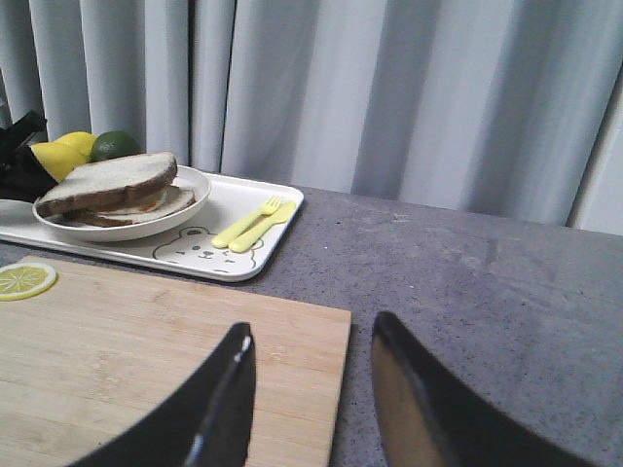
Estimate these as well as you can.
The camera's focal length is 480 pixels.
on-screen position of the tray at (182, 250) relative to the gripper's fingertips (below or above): above
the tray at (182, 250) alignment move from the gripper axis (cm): 15 to the left, 15 down
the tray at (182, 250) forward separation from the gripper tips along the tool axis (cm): 39
